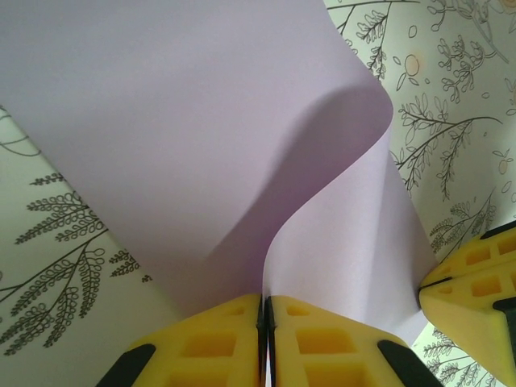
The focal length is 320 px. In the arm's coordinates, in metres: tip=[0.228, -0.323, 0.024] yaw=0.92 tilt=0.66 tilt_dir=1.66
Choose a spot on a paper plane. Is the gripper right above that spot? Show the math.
Paper plane: at (201, 137)
Going straight down, the gripper lands at: (253, 300)
Offset right in the picture ≈ -0.017 m
Offset up in the picture ≈ 0.051 m
Picture right, in the arm's axes = (cos(yaw), sin(yaw)) = (cos(0.92), sin(0.92)) = (0.606, 0.796)
Picture up, in the arm's axes = (-sin(yaw), cos(yaw)) = (-0.796, 0.606)
Move = offset right × picture right + offset up × picture up = -0.017 × (0.606, 0.796) + 0.051 × (-0.796, 0.606) = (-0.051, 0.017) m
New position = tip + move = (0.228, -0.323) + (-0.051, 0.017) = (0.177, -0.306) m
Length of the move = √((-0.051)² + 0.017²) = 0.054 m
Lined up (within 0.02 m)? 0.054 ≥ 0.02, so no
